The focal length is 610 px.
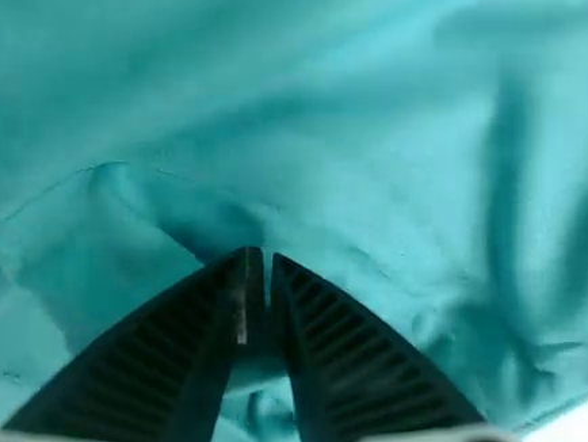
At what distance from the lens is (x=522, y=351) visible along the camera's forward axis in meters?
0.14

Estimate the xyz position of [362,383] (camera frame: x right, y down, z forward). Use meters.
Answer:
(0.010, 0.024, 0.094)

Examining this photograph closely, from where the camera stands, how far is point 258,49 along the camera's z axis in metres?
0.13

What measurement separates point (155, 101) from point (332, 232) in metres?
0.05

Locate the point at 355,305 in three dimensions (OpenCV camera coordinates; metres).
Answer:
(0.011, 0.015, 0.113)

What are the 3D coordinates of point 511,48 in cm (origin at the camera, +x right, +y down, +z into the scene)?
(4.7, -3.7, 13.1)

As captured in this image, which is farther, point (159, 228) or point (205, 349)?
point (159, 228)

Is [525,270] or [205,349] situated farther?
[525,270]

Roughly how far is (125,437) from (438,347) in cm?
8.4

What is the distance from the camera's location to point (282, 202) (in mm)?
135

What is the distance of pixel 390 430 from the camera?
8.5 cm

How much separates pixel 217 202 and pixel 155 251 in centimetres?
1.8

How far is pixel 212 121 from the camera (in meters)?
0.13

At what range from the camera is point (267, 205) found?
0.14 m

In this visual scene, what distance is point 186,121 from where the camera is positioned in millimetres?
131

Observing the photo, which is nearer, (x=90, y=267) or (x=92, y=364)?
(x=92, y=364)

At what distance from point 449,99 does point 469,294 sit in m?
0.05

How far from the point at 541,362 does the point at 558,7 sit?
0.08 m

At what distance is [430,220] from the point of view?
0.14m

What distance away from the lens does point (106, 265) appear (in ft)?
0.45
